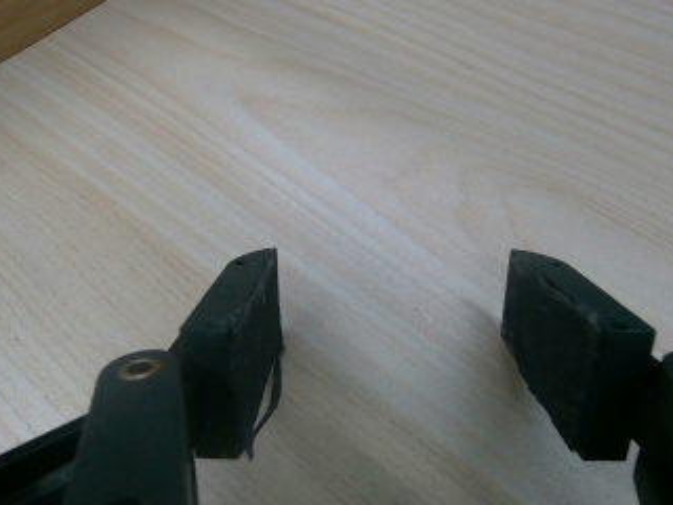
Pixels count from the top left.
**Question:** Along the viewing direction, how far away is the spot at pixel (335, 310) (inches)? Number only.
**Answer:** 4.5

**Question:** I'd like to know which is nearer the camera: the spot at pixel (108, 139) or the spot at pixel (537, 409).
**Answer:** spot at pixel (537, 409)

**Question:** Depth-wise, which is further back, the spot at pixel (659, 255) or the spot at pixel (411, 26)?
**Answer:** spot at pixel (411, 26)

**Question:** Find the distance between the spot at pixel (421, 419) and the camera. [inches] Number only.
**Answer:** 3.9

